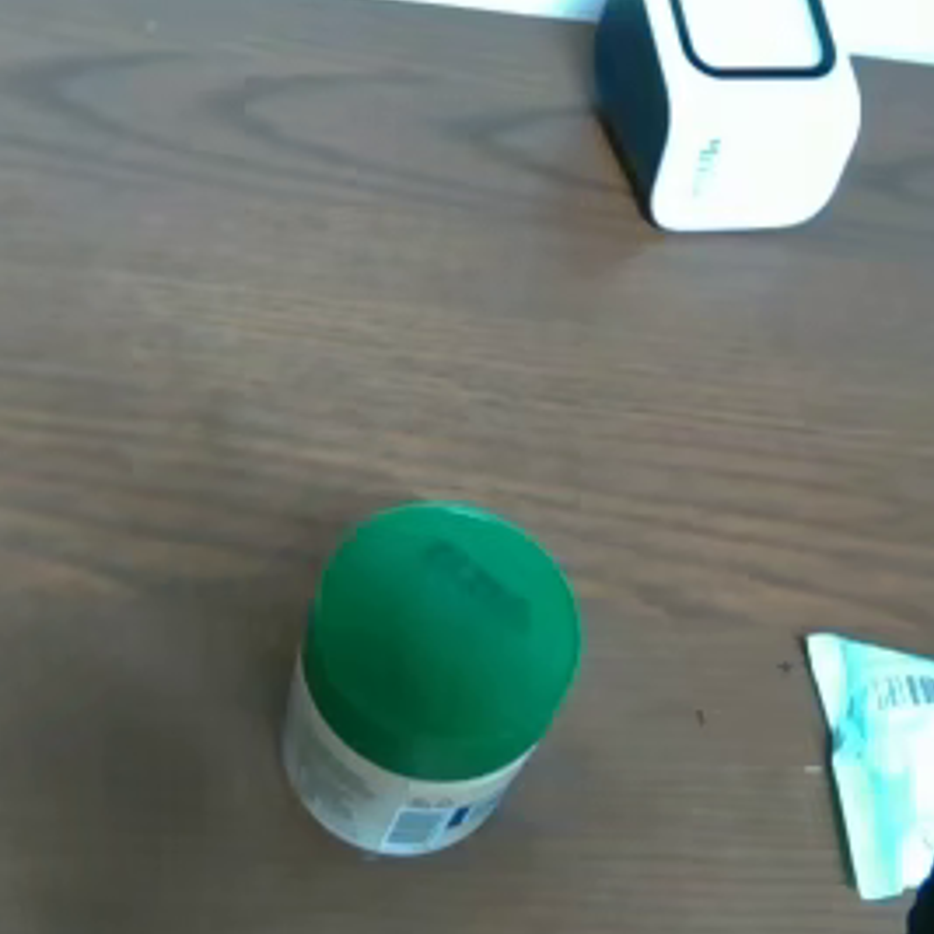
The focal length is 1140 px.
<question>If the image were mirrored left-to-right, which side would the white box-shaped barcode scanner be on relative to the round green lid, right or left?</question>
<answer>left</answer>
<question>To approach the round green lid from the side away from the white box-shaped barcode scanner, do I come in from the left or right, in the camera view?</question>
<answer>left</answer>
<question>If the camera were focused on the round green lid, would switching to the white box-shaped barcode scanner mean focusing nearer?</question>
<answer>no</answer>
<question>If the camera faces along -z, as in OpenGL, which would have the larger z coordinate, the round green lid or the white box-shaped barcode scanner?</question>
<answer>the round green lid</answer>
<question>If someone viewed this photo upside down, would the round green lid look lower than the white box-shaped barcode scanner to them?</question>
<answer>no</answer>
